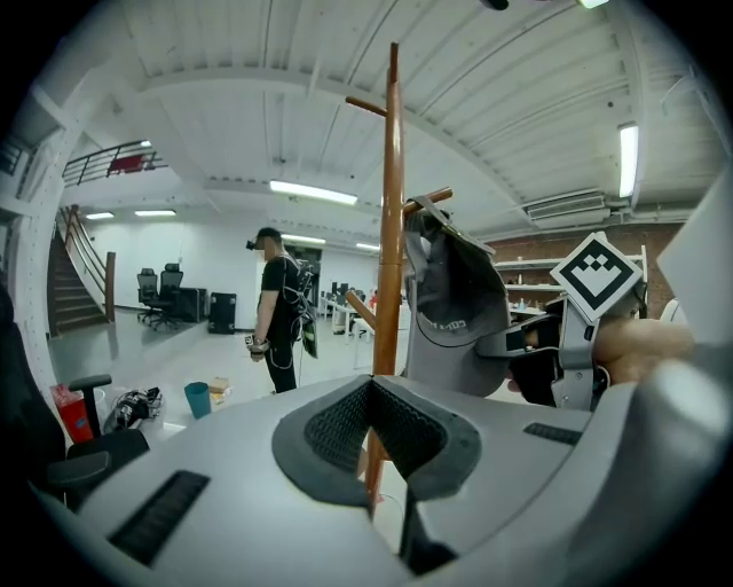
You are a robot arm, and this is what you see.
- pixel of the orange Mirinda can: orange Mirinda can not found
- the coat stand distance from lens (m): 0.2
